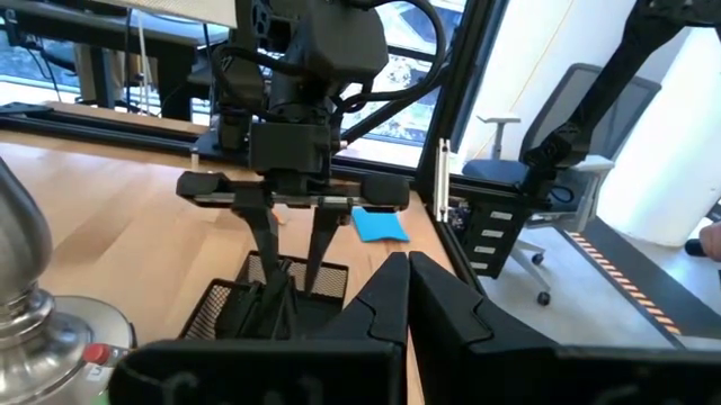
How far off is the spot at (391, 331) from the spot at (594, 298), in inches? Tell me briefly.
As the crow flies, the spot at (594, 298) to the spot at (391, 331) is 92.4 inches.

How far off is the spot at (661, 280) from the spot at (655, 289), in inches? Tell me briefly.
As the crow flies, the spot at (655, 289) to the spot at (661, 280) is 7.3 inches.

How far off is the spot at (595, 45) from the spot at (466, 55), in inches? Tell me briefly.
As the crow flies, the spot at (466, 55) to the spot at (595, 45) is 101.1 inches.

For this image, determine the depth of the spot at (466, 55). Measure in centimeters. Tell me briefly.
The depth of the spot at (466, 55) is 59.2 centimeters.

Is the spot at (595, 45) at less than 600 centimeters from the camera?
Yep

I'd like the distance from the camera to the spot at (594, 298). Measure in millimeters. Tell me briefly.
In camera coordinates, the spot at (594, 298) has a depth of 1982 millimeters.

